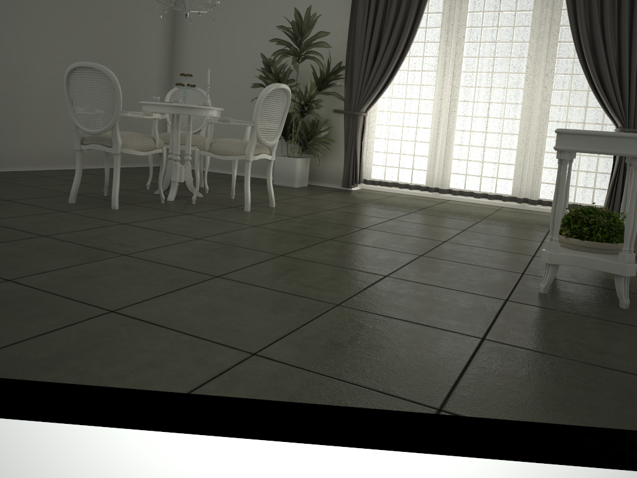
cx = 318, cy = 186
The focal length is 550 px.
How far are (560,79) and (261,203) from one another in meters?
3.34

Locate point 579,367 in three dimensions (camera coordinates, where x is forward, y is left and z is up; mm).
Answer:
(1810, -860, -594)

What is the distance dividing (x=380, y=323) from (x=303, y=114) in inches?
178

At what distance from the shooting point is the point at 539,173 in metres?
5.73

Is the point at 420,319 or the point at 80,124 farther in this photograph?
the point at 80,124

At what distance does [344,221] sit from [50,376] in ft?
10.1

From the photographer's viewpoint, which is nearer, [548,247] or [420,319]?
[420,319]

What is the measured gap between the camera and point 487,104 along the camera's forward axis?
233 inches

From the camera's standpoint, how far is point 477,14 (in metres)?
5.96

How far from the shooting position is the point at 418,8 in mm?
6135

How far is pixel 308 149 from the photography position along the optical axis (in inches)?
265

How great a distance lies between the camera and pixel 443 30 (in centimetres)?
614

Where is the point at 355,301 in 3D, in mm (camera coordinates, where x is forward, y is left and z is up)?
(2326, -157, -485)

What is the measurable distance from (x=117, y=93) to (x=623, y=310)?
3.41 metres

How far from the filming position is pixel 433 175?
625 centimetres

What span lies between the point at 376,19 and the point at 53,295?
5.06 metres

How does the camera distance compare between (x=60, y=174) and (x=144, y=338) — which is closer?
(x=144, y=338)

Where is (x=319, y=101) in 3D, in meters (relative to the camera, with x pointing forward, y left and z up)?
(6.30, -0.01, 0.98)

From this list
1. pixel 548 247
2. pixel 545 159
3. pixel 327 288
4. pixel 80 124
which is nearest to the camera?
pixel 327 288

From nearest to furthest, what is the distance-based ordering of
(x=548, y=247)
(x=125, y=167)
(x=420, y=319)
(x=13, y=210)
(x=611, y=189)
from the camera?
1. (x=420, y=319)
2. (x=548, y=247)
3. (x=13, y=210)
4. (x=611, y=189)
5. (x=125, y=167)

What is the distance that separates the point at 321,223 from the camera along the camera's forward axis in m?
4.19

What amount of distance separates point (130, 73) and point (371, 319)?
20.4ft

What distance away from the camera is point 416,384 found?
159 cm
